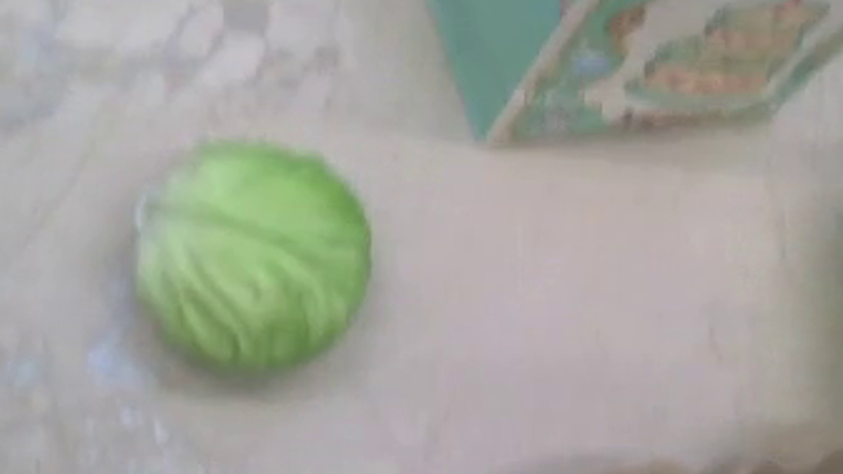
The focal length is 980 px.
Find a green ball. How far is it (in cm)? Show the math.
Location: (252, 231)
Edge pixels: (139, 257), (370, 257)
Apparent size = 370 − 139 = 231 px
Real size ≈ 9.2 cm
Depth = focal length × real size / apparent size = 980 × 9.2 / 231 = 39.0 cm
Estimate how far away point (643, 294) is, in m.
0.538
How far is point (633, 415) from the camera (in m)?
0.509
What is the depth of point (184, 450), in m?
0.427
